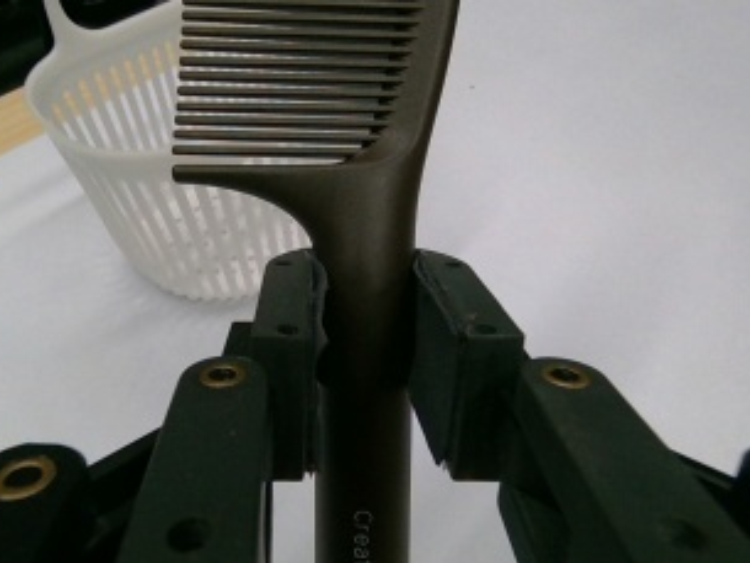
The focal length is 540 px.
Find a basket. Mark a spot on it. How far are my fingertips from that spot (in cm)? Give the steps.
Where the fingertips would meet: at (374, 304), depth: about 11.2 cm
Basket: at (197, 234), depth: about 20.1 cm
Forward = object depth - fingertip depth = 20.1 - 11.2 = 8.9 cm
Right of the fingertips: about -5.9 cm
Down from the fingertips: about -2.5 cm
Total distance = sqrt(forward^2 + right^2 + down^2) = sqrt(8.9^2 + (-5.9)^2 + (-2.5)^2) = 11.0 cm
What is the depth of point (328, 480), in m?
0.090
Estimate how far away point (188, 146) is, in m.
0.088
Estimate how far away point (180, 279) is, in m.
0.228
